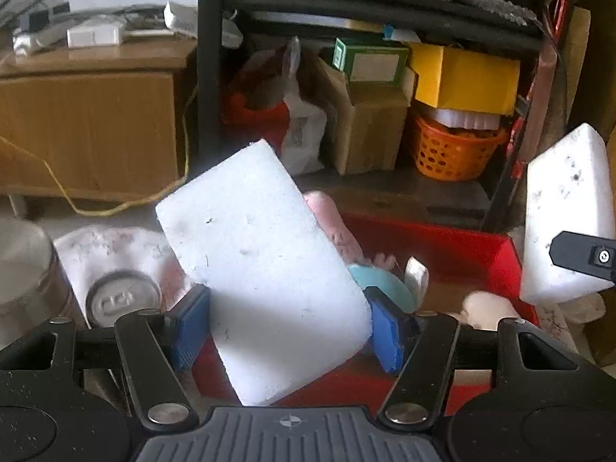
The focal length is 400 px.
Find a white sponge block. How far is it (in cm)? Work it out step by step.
Position in the image: (258, 263)
Endpoints: (211, 303), (327, 236)
Size in the image = √((327 − 211)² + (303 − 236)²) = 134 px
True size ≈ 4.6 cm
Depth = focal length × true size ÷ size in the image = 400 × 4.6 ÷ 134 = 13.7 cm
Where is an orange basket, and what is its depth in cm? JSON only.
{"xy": [457, 151], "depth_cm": 74.4}
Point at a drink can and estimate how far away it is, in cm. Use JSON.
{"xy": [118, 302], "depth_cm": 22.8}
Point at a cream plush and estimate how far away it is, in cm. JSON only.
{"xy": [487, 307], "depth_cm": 29.1}
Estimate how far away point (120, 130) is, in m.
0.605
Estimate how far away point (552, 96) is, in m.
0.534
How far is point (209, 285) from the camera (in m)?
0.136
